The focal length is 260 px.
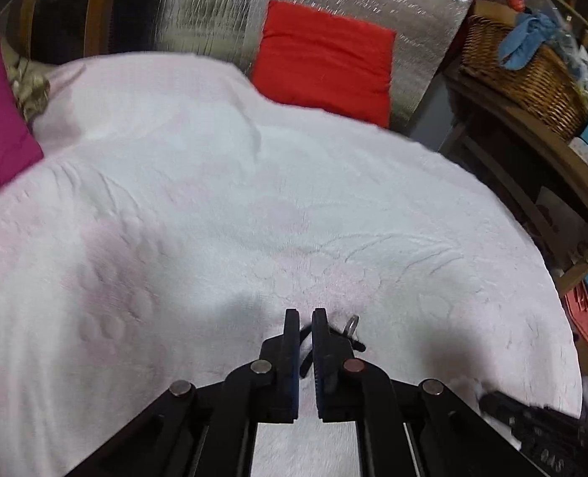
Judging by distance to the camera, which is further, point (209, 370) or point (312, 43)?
point (312, 43)

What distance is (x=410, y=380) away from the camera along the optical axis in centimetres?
15.4

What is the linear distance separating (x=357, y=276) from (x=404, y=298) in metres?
0.047

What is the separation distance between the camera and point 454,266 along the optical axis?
0.249 metres

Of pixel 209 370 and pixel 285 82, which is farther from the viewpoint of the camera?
pixel 285 82

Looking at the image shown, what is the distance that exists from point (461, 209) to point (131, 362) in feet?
1.525

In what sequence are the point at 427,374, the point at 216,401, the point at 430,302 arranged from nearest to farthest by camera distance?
the point at 216,401, the point at 427,374, the point at 430,302

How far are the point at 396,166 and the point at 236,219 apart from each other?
0.288 metres

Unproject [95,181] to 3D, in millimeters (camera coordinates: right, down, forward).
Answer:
(-213, -64, 211)

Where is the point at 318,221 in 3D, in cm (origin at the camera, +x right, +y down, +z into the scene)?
(2.3, -1.6, 24.2)

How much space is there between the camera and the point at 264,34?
559 millimetres

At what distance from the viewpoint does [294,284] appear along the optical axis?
18.9 centimetres

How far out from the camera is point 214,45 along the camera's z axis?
2.095 feet

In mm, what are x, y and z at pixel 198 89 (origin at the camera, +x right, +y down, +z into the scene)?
(-155, -241, 345)

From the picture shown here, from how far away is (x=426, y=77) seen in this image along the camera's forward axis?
2.284 ft

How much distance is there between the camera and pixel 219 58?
2.216 ft

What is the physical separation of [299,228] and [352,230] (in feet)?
0.175

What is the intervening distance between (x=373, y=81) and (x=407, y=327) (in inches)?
26.38

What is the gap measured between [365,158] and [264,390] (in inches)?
14.39

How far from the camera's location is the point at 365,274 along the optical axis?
207mm

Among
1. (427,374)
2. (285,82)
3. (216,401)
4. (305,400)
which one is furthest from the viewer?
(285,82)

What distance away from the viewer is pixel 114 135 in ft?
0.986

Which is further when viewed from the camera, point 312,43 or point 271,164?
point 312,43
